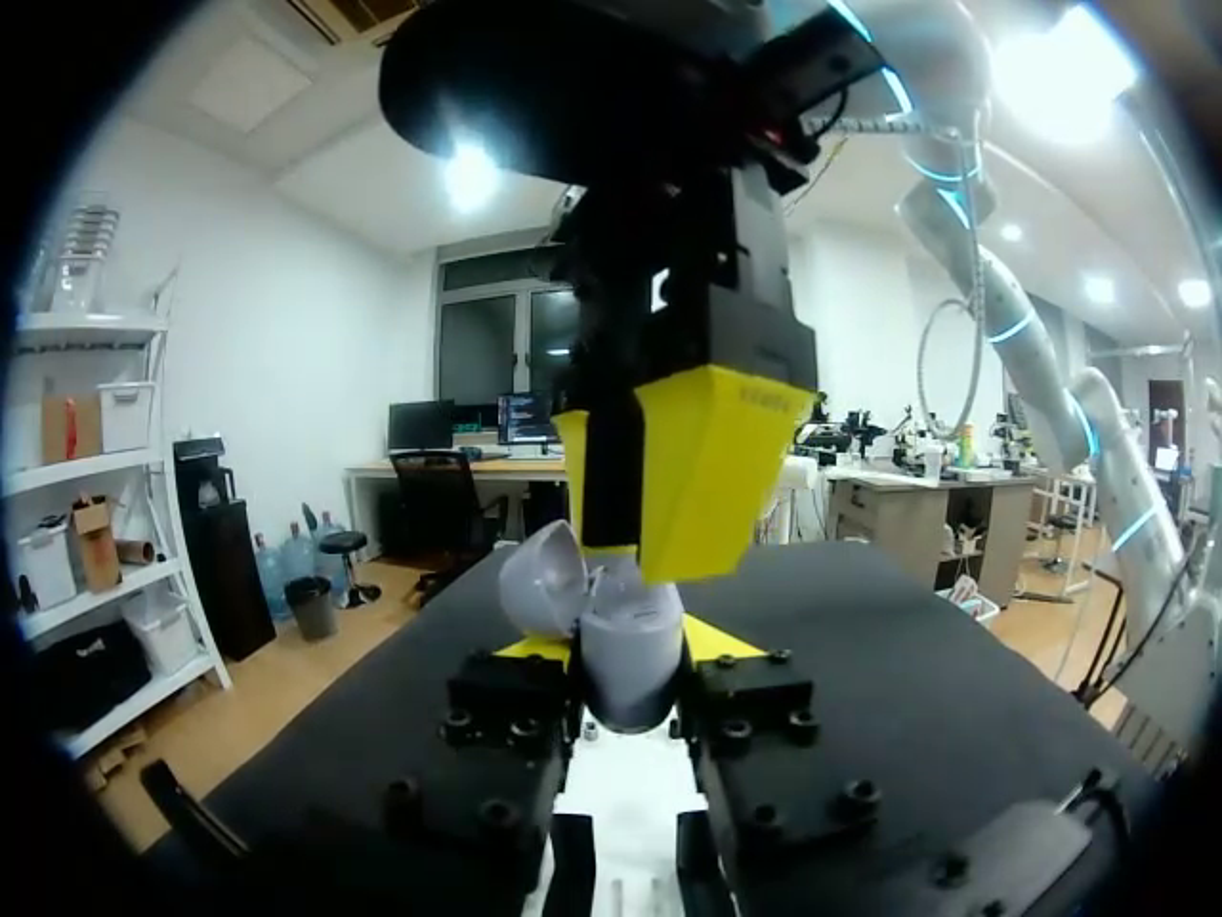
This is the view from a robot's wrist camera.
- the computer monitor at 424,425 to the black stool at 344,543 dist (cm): 108.9
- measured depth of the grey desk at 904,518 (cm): 125.4
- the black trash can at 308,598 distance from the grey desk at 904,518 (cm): 256.7
